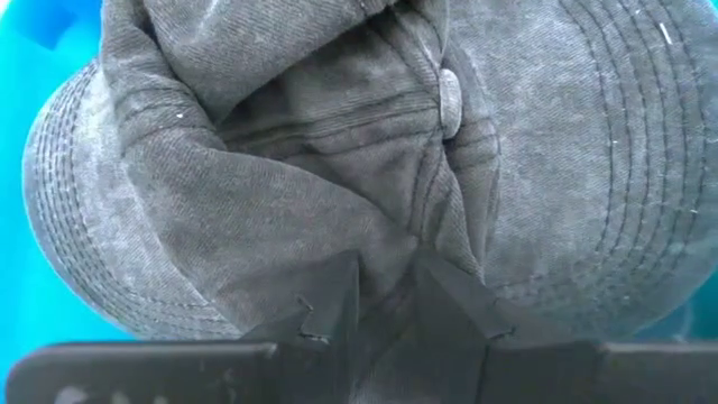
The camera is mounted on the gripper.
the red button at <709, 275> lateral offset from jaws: Not visible.
top button (x, y): <450, 94>
